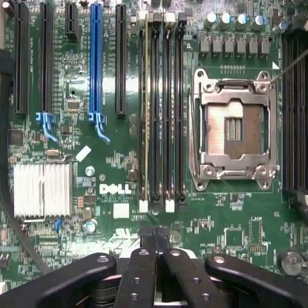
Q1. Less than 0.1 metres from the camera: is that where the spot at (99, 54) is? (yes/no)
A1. no

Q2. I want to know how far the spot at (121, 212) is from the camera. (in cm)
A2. approx. 21.0 centimetres

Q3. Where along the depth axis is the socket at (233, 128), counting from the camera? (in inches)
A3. approx. 8.6 inches

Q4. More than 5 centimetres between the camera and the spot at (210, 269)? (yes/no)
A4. yes

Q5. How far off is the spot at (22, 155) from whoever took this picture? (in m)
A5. approx. 0.203 metres

